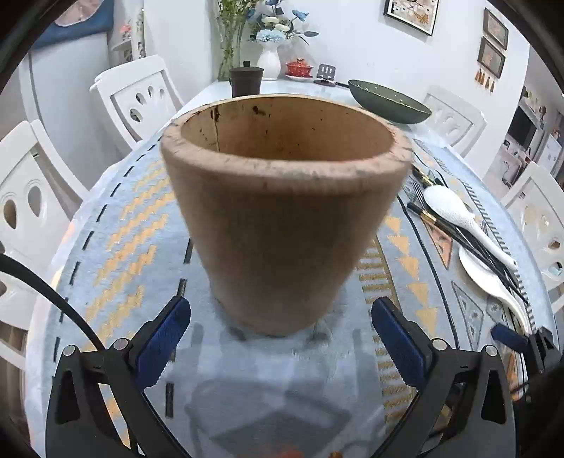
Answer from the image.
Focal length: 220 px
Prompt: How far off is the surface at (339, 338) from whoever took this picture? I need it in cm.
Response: 13.7

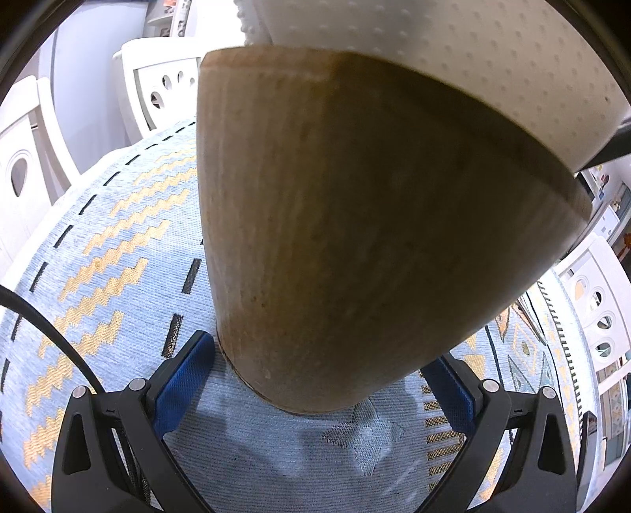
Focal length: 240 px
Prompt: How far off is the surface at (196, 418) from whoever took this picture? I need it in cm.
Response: 8.4

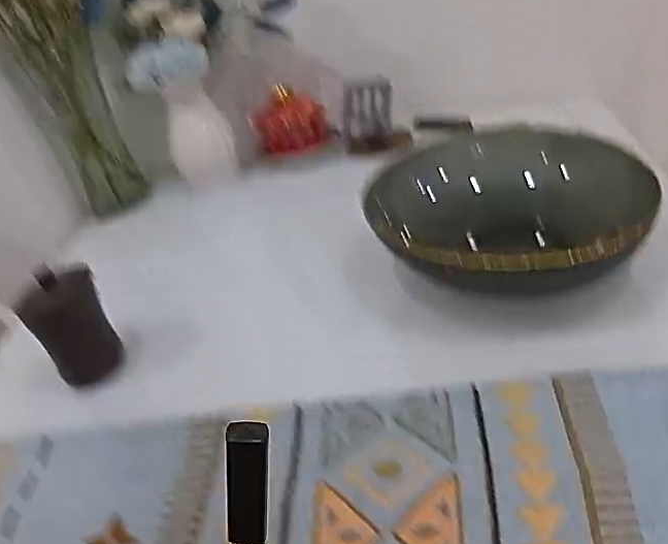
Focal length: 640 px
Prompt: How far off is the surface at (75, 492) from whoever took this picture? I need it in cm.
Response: 43.6

